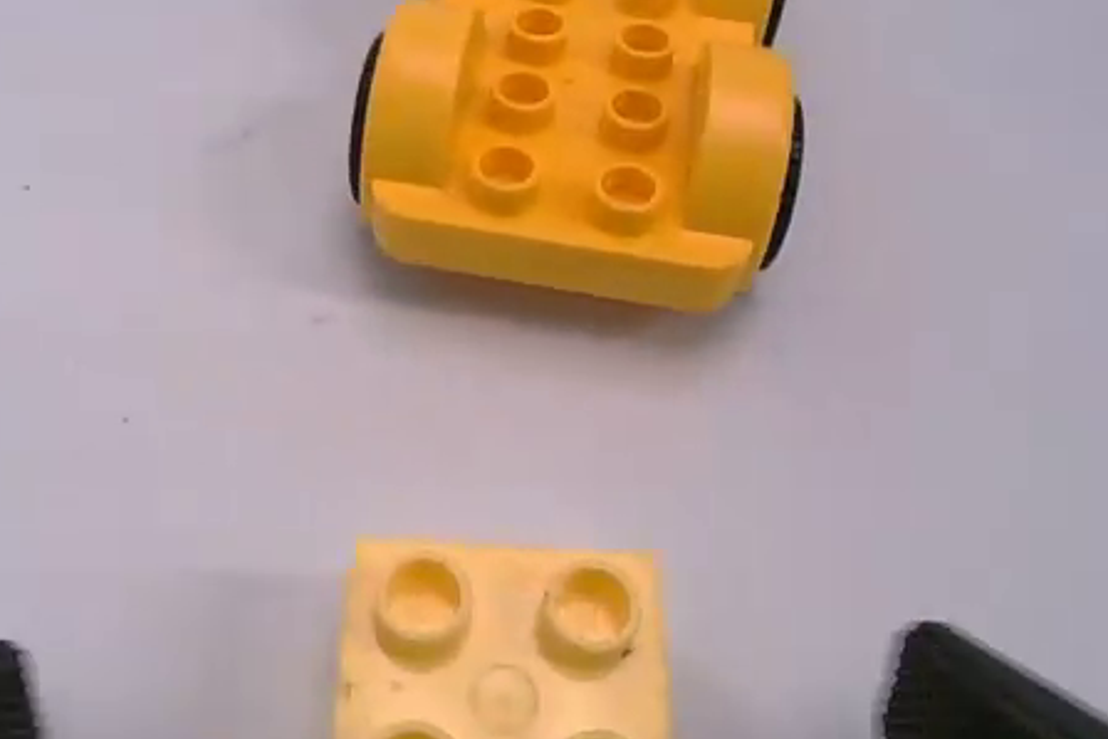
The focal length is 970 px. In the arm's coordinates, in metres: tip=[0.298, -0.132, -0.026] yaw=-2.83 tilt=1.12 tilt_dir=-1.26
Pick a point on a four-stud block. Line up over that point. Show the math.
Four-stud block: pixel (500, 727)
Going straight down, the gripper lands at: (461, 690)
Gap right in the image ≈ 0.004 m
Gap up in the image ≈ -0.004 m
Image right, in the arm's axes = (cos(yaw), sin(yaw)) = (cos(-2.83), sin(-2.83)) = (-0.952, -0.307)
Image up, in the arm's axes = (-sin(yaw), cos(yaw)) = (0.307, -0.952)
Move = gap right * image right + gap up * image up = 0.004 * (-0.952, -0.307) + (-0.004) * (0.307, -0.952) = (-0.005, 0.003) m
Target = tip + move = (0.298, -0.132) + (-0.005, 0.003) = (0.293, -0.129) m
Length of the move = sqrt((-0.005)^2 + 0.003^2) = 0.006 m
Lined up before the move (within 0.02 m)? 0.006 < 0.02, so yes
